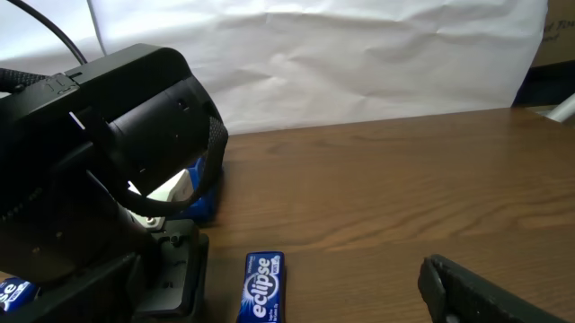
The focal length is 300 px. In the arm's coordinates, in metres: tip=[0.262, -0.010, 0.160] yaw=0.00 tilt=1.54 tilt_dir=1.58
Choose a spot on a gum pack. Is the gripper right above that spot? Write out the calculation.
Gum pack: at (262, 286)
Spot straight below the gripper: below the picture
Gap right in the picture ≈ -0.037 m
Gap up in the picture ≈ 0.101 m
Picture right, in the arm's axes = (cos(yaw), sin(yaw)) = (cos(0.00), sin(0.00)) = (1.000, 0.000)
Picture up, in the arm's axes = (-sin(yaw), cos(yaw)) = (0.000, 1.000)
Move = gap right × picture right + gap up × picture up = -0.037 × (1.000, 0.000) + 0.101 × (0.000, 1.000) = (-0.037, 0.101) m
New position = tip + move = (0.262, -0.010) + (-0.037, 0.101) = (0.225, 0.091) m
Distance to move = √((-0.037)² + 0.101²) = 0.108 m
Lined up (within 0.02 m)? 0.108 ≥ 0.02, so no
